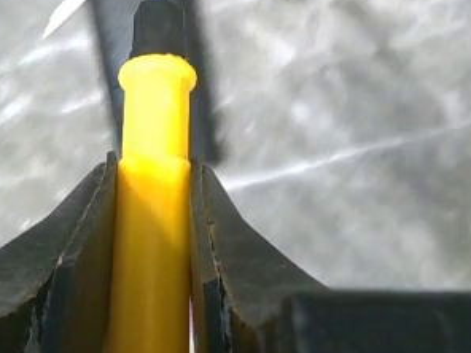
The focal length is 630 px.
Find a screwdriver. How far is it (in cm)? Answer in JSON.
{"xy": [161, 255], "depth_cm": 9.0}
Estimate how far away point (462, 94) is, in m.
0.25
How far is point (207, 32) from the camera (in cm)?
27.3
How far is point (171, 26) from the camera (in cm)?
15.7
